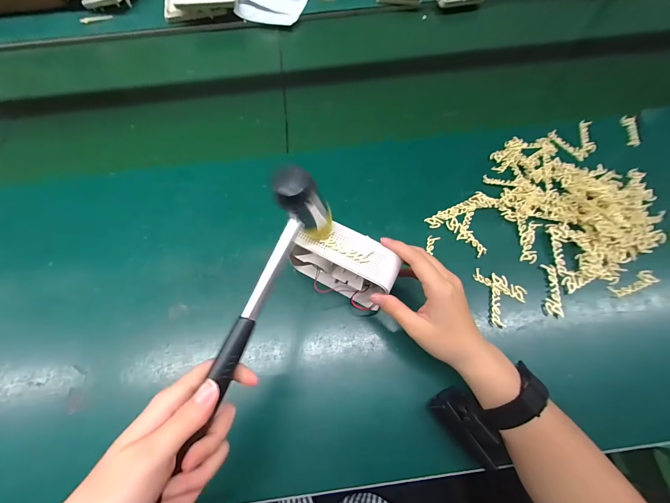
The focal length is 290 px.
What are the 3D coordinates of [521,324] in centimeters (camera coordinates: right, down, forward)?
(22.2, 8.7, 34.2)

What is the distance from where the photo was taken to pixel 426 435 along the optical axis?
301 mm

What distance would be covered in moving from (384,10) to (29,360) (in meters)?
0.876

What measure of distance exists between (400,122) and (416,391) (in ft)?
1.326

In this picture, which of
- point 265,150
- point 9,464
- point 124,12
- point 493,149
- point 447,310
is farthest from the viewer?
point 124,12

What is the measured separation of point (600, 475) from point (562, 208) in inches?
11.89

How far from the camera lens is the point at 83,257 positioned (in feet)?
1.298

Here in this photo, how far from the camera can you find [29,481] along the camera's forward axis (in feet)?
0.966

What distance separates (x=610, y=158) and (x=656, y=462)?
0.389m

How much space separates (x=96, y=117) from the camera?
0.533 m

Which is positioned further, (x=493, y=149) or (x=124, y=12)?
(x=124, y=12)

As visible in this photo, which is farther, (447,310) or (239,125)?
(239,125)

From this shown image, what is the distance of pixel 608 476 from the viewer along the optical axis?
0.252 meters

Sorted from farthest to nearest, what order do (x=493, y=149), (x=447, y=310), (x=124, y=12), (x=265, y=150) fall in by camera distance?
(x=124, y=12) → (x=265, y=150) → (x=493, y=149) → (x=447, y=310)

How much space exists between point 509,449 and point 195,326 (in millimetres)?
371

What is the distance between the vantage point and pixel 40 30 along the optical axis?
2.085 ft

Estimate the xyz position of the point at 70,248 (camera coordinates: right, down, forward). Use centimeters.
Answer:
(-36.6, -0.4, 39.7)

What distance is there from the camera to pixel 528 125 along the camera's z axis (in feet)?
1.531

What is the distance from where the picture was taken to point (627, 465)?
13.54 inches

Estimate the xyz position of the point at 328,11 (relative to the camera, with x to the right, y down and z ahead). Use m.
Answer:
(-0.015, -0.546, 0.653)

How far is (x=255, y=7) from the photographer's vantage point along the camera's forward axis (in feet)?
2.063

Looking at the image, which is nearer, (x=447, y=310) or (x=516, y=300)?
(x=447, y=310)

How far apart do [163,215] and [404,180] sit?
1.180 feet
